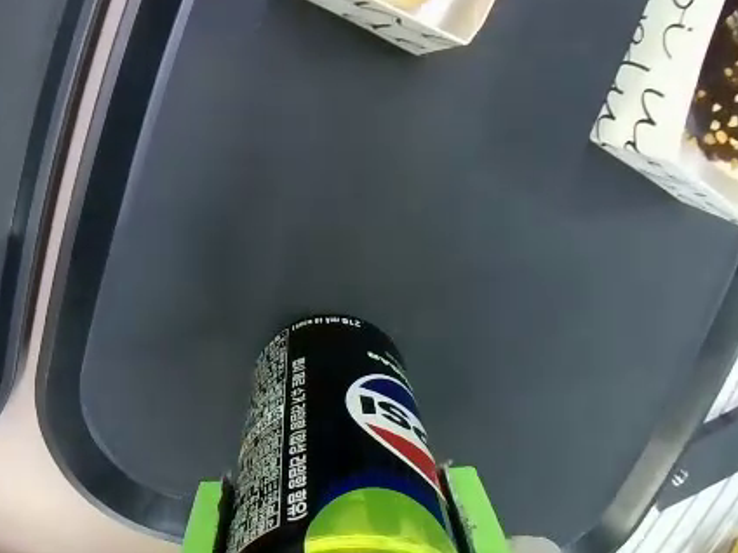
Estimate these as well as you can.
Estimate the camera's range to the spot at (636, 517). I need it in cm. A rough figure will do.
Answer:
Its depth is about 27 cm.
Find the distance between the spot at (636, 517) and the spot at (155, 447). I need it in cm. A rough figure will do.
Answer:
They're about 22 cm apart.
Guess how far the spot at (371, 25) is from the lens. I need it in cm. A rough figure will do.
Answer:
Looks like 18 cm.
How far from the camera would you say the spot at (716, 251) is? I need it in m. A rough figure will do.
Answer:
Somewhere near 0.24 m.
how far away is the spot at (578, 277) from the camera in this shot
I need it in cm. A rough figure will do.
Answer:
Around 23 cm.
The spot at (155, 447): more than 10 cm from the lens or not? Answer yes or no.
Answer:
Yes.
